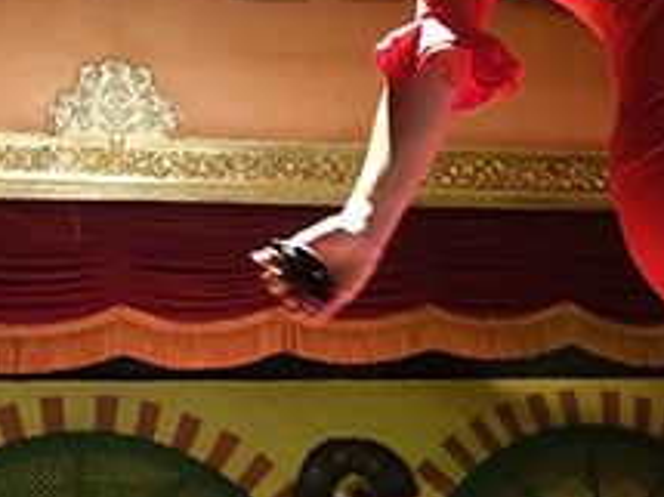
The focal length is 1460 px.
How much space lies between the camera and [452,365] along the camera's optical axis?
5053mm

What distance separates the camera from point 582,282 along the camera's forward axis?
166 inches

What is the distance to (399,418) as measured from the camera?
5029mm

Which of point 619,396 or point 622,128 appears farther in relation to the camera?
point 619,396

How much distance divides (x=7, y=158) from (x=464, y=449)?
72.7 inches

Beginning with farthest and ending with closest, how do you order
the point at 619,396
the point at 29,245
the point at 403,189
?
the point at 619,396 > the point at 29,245 > the point at 403,189

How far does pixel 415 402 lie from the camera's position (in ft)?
16.6

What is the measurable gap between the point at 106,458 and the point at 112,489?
0.11m

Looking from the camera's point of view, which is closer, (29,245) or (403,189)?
(403,189)

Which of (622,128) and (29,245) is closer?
(622,128)

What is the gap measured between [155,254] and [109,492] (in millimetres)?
1075

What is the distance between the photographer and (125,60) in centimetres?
429

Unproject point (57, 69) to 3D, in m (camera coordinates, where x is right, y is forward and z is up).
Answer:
(-0.78, 4.24, 0.52)

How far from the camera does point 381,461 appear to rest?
16.1ft

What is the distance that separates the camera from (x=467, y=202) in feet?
14.1

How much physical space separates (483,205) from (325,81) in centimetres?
60

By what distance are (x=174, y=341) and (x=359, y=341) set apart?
505 millimetres

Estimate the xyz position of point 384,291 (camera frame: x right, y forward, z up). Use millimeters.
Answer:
(150, 4096, -120)

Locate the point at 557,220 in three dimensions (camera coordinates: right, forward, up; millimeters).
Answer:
(669, 4288, 81)

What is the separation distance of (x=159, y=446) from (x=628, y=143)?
3793 mm

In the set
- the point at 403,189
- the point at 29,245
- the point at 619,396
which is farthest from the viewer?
the point at 619,396

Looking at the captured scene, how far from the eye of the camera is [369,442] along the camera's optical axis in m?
4.96

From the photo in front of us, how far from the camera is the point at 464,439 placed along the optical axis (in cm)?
500
